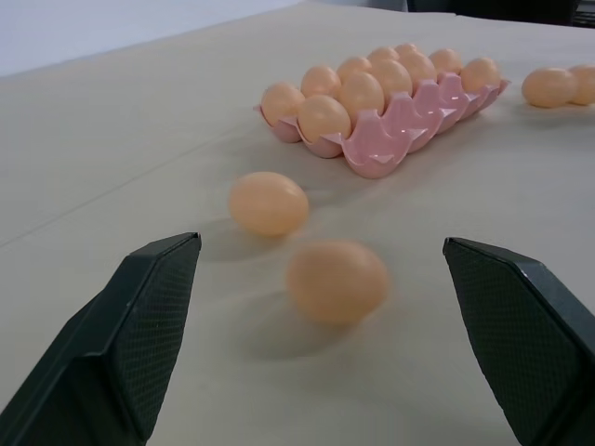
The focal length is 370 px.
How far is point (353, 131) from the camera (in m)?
0.267
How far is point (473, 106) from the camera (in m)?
0.319
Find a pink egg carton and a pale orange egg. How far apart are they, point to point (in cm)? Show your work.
Pink egg carton: pixel (378, 143), depth ≈ 25.7 cm
Pale orange egg: pixel (321, 113), depth ≈ 26.4 cm
Gap in the image plane ≈ 4.6 cm
Depth gap = 26.4 - 25.7 = 0.7 cm
Straight-line distance = √(gap in the image plane² + depth gap²) = √(4.6² + 0.7²) = 4.7 cm
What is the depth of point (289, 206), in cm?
20.1
